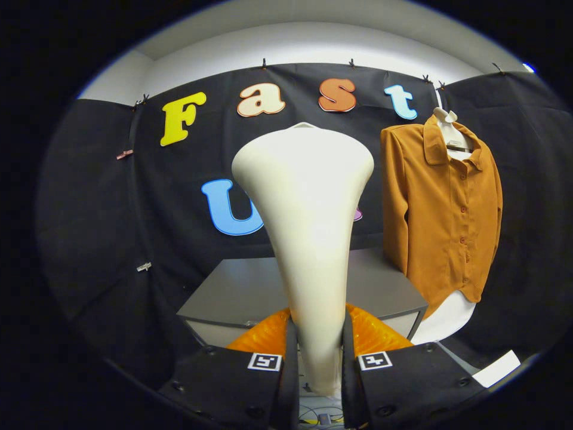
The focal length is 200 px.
[request] Are the camera and the orange shirt at x=442, y=215 less than 26 centimetres apart? (Y/N)
[reply] N
[request] In this photo, does point x=203, y=326 lie less than 73 centimetres from the point the shot was taken from? (Y/N)
[reply] Y
[request] Distance of point x=471, y=229 from the lens? Tell me briefly.
[reply] 35.5 centimetres, roughly.
[request] Taking 70 centimetres as the threshold, is point x=175, y=146 beyond it from the camera? (Y/N)
[reply] Y
